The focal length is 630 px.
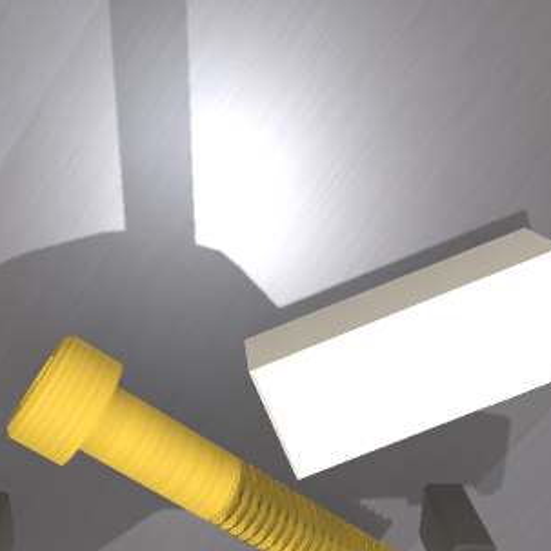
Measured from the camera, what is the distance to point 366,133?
0.140m

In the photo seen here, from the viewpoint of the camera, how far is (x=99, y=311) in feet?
0.478

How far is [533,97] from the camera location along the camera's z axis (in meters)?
0.141

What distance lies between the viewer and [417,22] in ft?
0.437

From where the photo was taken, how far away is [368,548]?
158mm

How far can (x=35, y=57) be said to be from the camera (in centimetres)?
12.7

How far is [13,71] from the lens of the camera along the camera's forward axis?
12.7cm

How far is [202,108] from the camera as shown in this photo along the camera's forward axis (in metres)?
0.134

